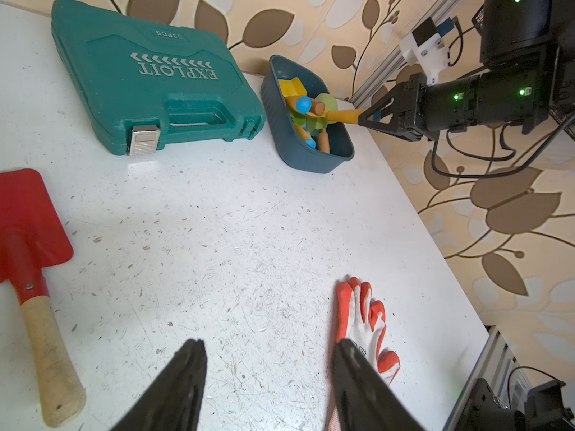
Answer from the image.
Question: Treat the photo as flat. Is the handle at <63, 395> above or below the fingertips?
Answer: The handle at <63, 395> appears below the fingertips in the photo.

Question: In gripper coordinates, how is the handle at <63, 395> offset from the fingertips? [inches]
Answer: The gripper should go 5.3 inches to the left, 3.3 inches down and 1.1 inches forward.

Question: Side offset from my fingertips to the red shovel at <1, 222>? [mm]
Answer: Something like 232 millimetres to the left.

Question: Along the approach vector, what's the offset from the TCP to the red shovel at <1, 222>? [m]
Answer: 0.121 metres.

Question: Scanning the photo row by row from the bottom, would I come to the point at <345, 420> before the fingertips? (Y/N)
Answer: Y.

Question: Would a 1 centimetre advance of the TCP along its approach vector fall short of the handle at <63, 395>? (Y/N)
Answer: Y

